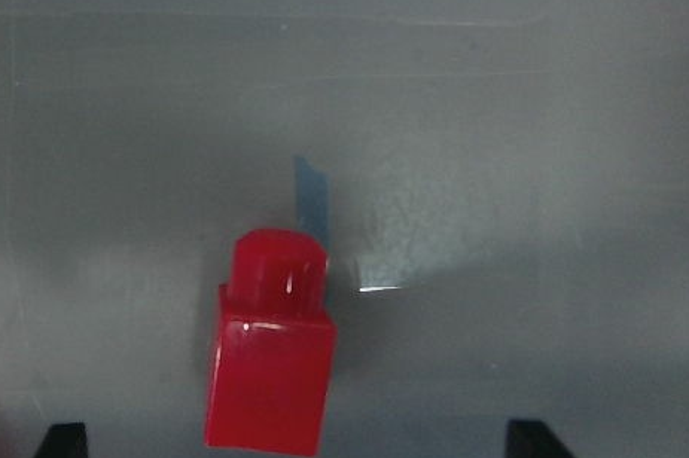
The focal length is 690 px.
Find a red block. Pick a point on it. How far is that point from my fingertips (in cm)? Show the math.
Where the fingertips would meet: pixel (299, 431), depth: about 16.0 cm
Red block: pixel (274, 348), depth: about 18.2 cm
Ahead = object depth - fingertip depth = 18.2 - 16.0 = 2.2 cm
Right of the fingertips: about -0.5 cm
Down from the fingertips: about -1.4 cm
Straight-line distance = sqrt(ahead^2 + right^2 + down^2) = sqrt(2.2^2 + (-0.5)^2 + (-1.4)^2) = 2.7 cm
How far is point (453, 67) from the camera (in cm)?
20.9
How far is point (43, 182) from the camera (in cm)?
20.5
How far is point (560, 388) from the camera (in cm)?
22.6
